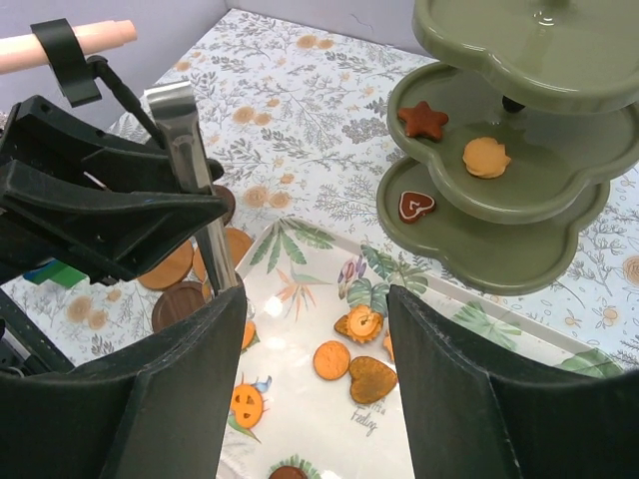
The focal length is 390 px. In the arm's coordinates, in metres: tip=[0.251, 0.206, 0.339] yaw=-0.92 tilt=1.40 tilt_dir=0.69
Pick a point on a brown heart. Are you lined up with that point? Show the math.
Brown heart: at (373, 381)
Where the gripper would land if lowered vertically: (382, 406)
Offset right in the image ≈ -0.006 m
Offset up in the image ≈ 0.023 m
Image right, in the arm's axes = (cos(yaw), sin(yaw)) = (cos(-0.92), sin(-0.92)) = (0.606, -0.796)
Image up, in the arm's axes = (-sin(yaw), cos(yaw)) = (0.796, 0.606)
Move = offset right · image right + offset up · image up = -0.006 · (0.606, -0.796) + 0.023 · (0.796, 0.606) = (0.015, 0.019) m
New position = tip + move = (0.251, 0.206) + (0.015, 0.019) = (0.266, 0.225) m
Distance to move = √(0.015² + 0.019²) = 0.024 m
Lined up (within 0.02 m)? 0.024 ≥ 0.02, so no
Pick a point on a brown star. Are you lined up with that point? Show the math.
Brown star: at (424, 122)
Where the gripper would land if lowered vertically: (382, 406)
Offset right in the image ≈ 0.072 m
Offset up in the image ≈ 0.240 m
Image right, in the arm's axes = (cos(yaw), sin(yaw)) = (cos(-0.92), sin(-0.92)) = (0.606, -0.796)
Image up, in the arm's axes = (-sin(yaw), cos(yaw)) = (0.796, 0.606)
Move = offset right · image right + offset up · image up = 0.072 · (0.606, -0.796) + 0.240 · (0.796, 0.606) = (0.235, 0.088) m
New position = tip + move = (0.251, 0.206) + (0.235, 0.088) = (0.486, 0.294) m
Distance to move = √(0.235² + 0.088²) = 0.251 m
Lined up (within 0.02 m)? 0.251 ≥ 0.02, so no
